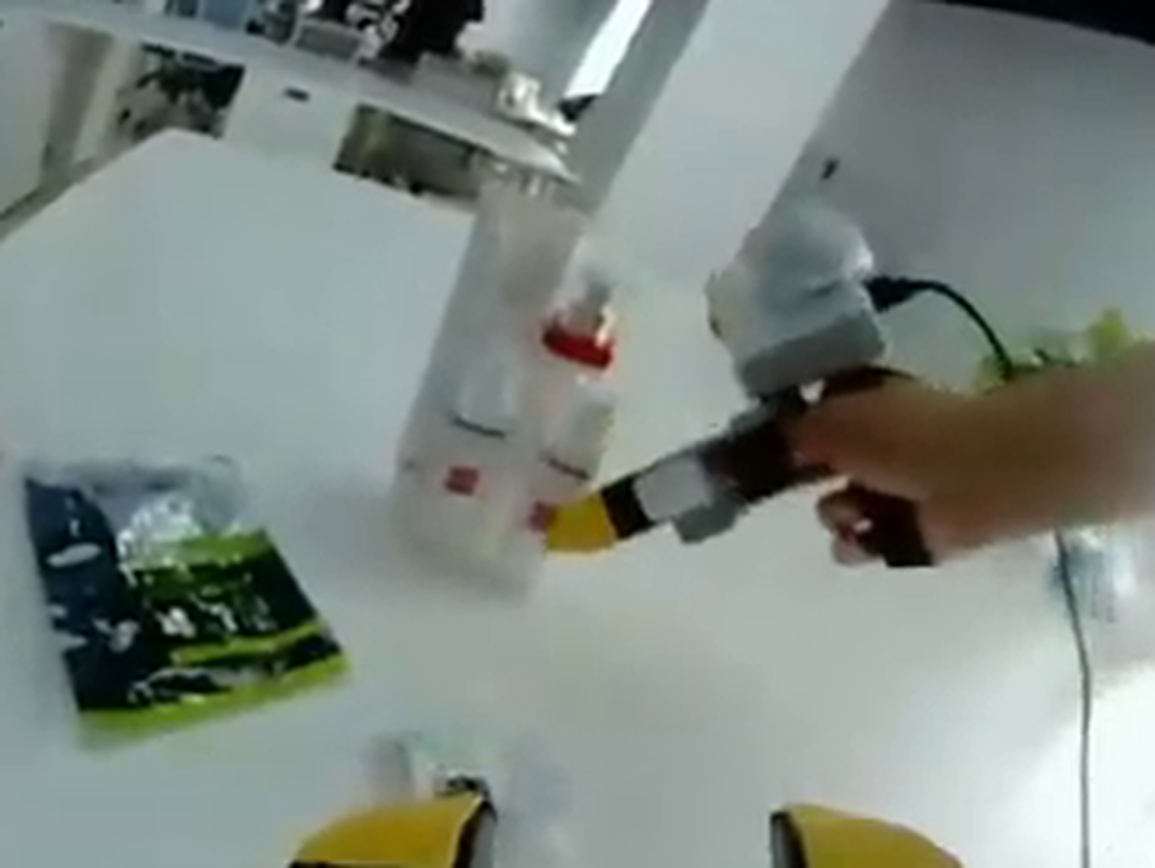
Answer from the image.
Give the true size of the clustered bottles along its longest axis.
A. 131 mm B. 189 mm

B

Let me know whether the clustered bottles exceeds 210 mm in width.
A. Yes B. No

B

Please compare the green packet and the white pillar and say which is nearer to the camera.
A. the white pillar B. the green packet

B

